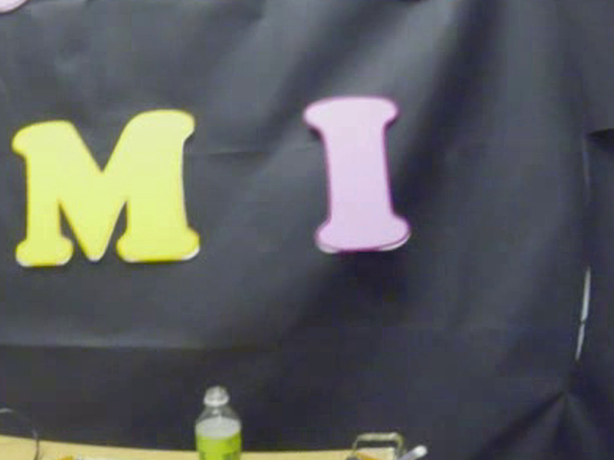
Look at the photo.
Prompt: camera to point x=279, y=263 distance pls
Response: 887 mm

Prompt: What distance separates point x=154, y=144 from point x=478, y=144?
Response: 606 mm

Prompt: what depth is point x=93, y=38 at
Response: 865 mm

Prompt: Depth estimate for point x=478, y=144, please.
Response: 902 mm

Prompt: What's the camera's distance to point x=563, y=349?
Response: 915 mm

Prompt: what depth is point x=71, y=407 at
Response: 846 mm

